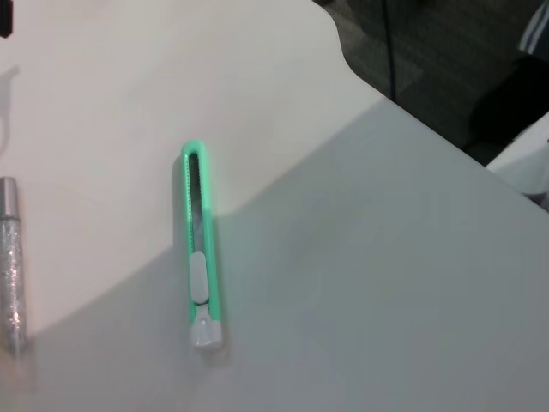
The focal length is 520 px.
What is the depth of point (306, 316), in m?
0.260
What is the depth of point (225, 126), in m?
0.323
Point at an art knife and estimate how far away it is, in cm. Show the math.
Position in the image: (199, 258)
Edges: (186, 245), (215, 243)
Apparent size = √((215 - 186)² + (245 - 243)²) = 29 px
Real size ≈ 1.5 cm
Distance from the camera = focal length · real size / apparent size = 520 · 1.5 / 29 = 26.9 cm
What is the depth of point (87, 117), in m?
0.353
